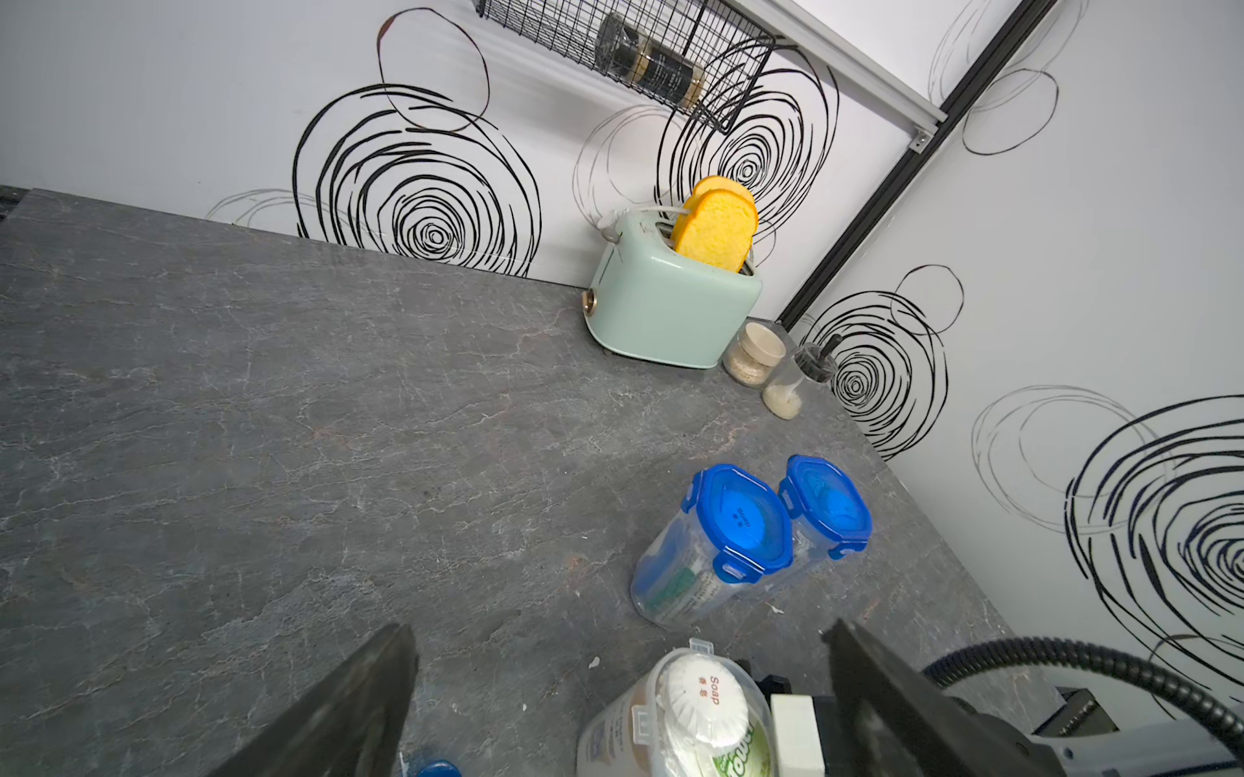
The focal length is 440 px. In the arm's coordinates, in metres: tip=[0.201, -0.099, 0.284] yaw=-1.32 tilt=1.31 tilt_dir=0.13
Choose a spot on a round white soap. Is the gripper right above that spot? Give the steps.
Round white soap: pixel (700, 697)
Where the gripper would land: below the picture
Gap right in the picture ≈ 0.108 m
Gap up in the picture ≈ 0.029 m
Picture right, in the arm's axes = (cos(yaw), sin(yaw)) = (cos(-1.32), sin(-1.32)) = (0.248, -0.969)
Picture up, in the arm's axes = (-sin(yaw), cos(yaw)) = (0.969, 0.248)
Move = gap right * picture right + gap up * picture up = 0.108 * (0.248, -0.969) + 0.029 * (0.969, 0.248) = (0.055, -0.097) m
Target = tip + move = (0.201, -0.099) + (0.055, -0.097) = (0.256, -0.196) m
Length of the move = sqrt(0.055^2 + (-0.097)^2) = 0.112 m
Lined up (within 0.02 m)? 0.112 >= 0.02, so no
